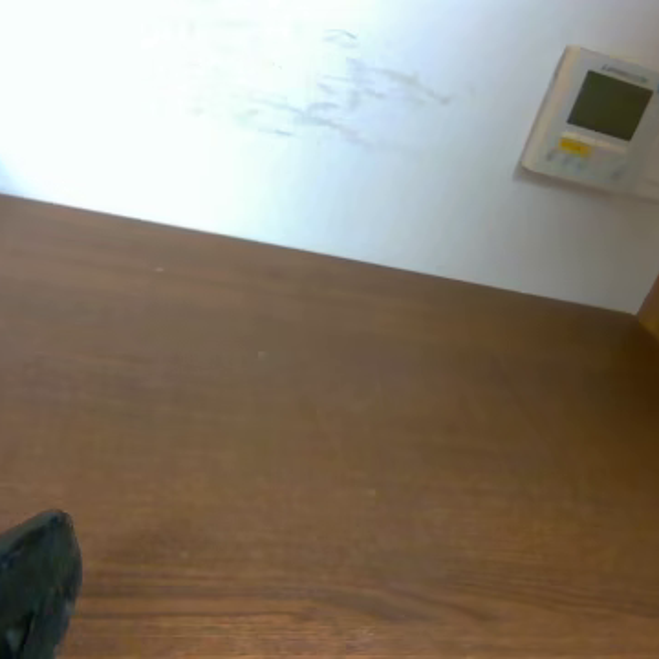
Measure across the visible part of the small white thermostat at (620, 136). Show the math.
Physical size ≈ 12.7 cm
Endpoints: (604, 189), (641, 69)
Apparent size = √((641 − 604)² + (189 − 69)²) = 126 px
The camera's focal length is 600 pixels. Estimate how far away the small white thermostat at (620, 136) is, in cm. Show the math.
Depth = focal length × physical size / apparent size = 600 × 12.7 / 126 = 60.5 cm
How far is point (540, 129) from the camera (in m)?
0.620
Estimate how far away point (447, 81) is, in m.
0.581
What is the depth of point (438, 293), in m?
0.640
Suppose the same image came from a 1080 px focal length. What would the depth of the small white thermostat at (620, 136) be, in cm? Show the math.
Depth = focal length × physical size / apparent size = 1080 × 12.7 / 126 = 108.9 cm
